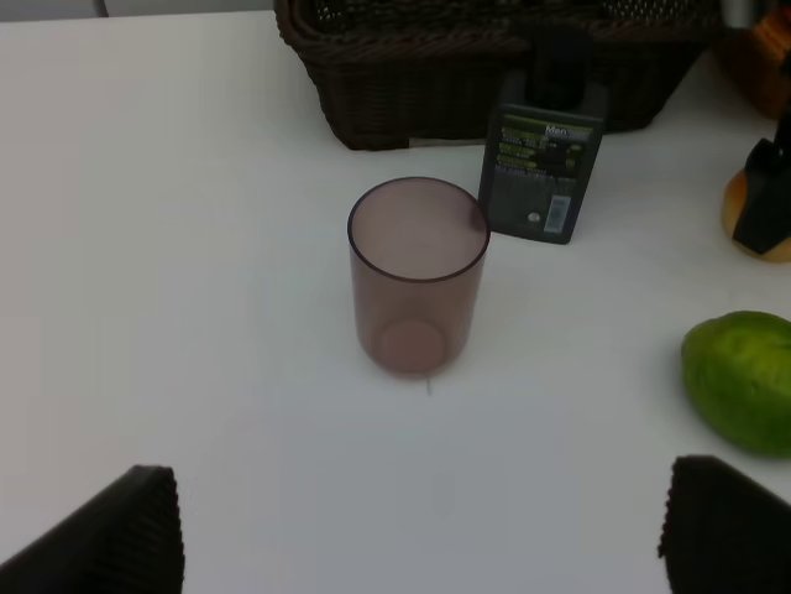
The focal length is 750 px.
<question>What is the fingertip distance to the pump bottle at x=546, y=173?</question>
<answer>The fingertips are 34.1 centimeters from the pump bottle at x=546, y=173.</answer>
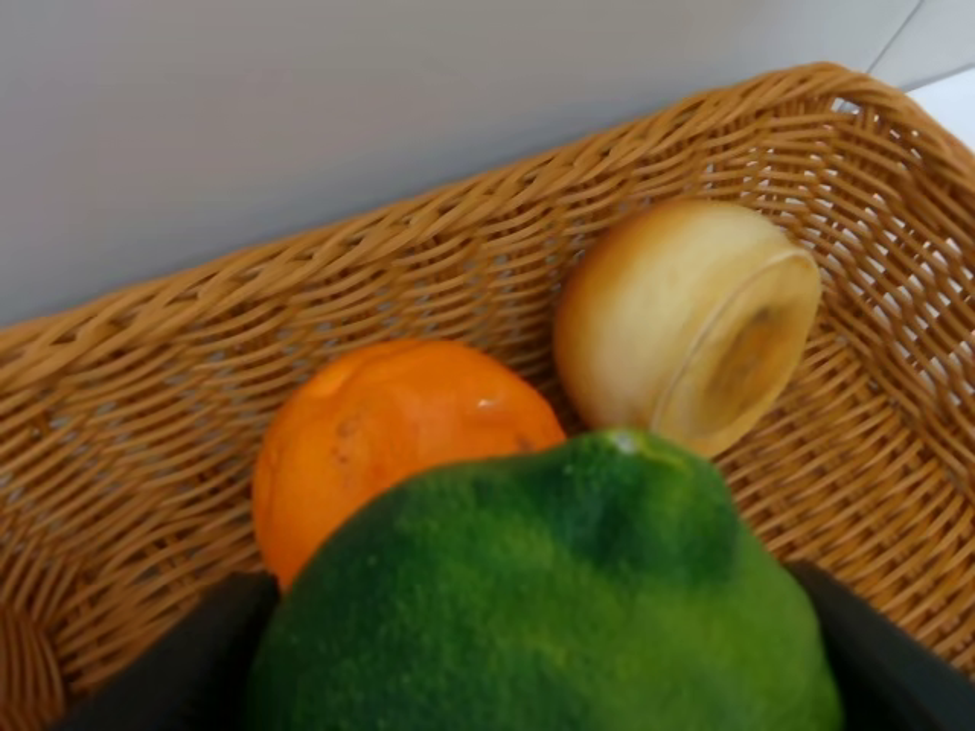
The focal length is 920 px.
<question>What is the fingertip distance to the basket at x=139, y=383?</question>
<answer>The fingertips are 11.6 centimeters from the basket at x=139, y=383.</answer>
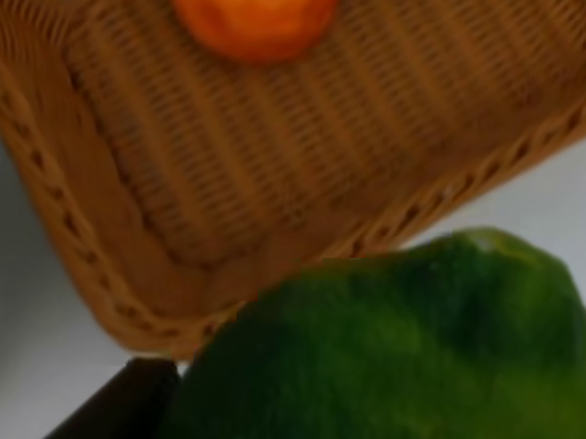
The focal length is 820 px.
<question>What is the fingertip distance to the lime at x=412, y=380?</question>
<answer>The fingertips are 4.5 centimeters from the lime at x=412, y=380.</answer>
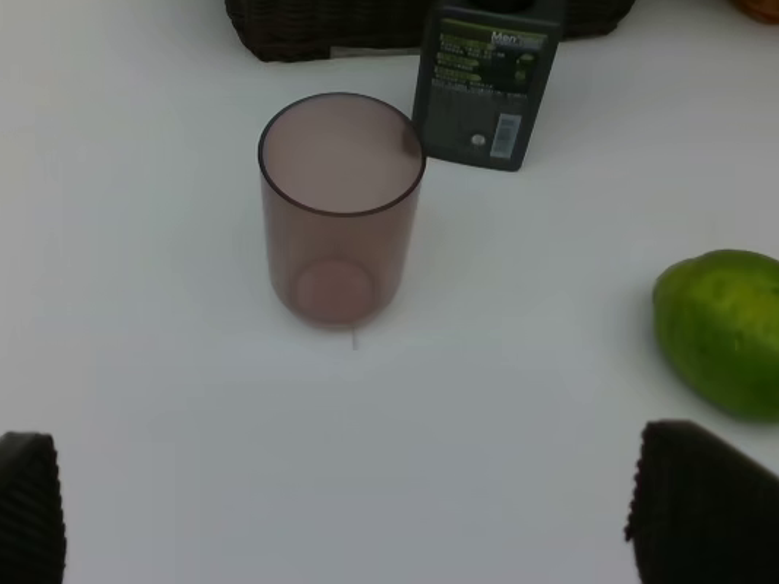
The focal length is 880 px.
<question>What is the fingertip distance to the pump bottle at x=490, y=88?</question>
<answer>The fingertips are 34.0 centimeters from the pump bottle at x=490, y=88.</answer>
